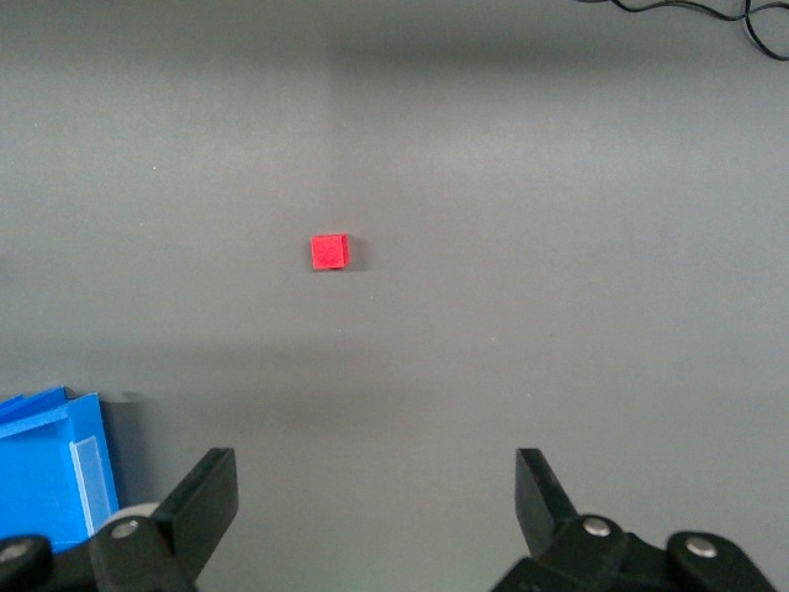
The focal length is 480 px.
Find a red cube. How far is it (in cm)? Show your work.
Pixel: (329, 253)
Edge pixels: (310, 253), (350, 250)
Apparent size = sqrt((350 - 310)**2 + (253 - 250)**2) = 40 px
Actual size ~ 4.6 cm
Distance = focal length * actual size / apparent size = 480 * 4.6 / 40 = 55.2 cm
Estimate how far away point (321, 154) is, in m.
0.56
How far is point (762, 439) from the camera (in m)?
0.60
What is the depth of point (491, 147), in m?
0.56
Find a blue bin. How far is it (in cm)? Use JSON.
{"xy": [56, 469], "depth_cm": 63.3}
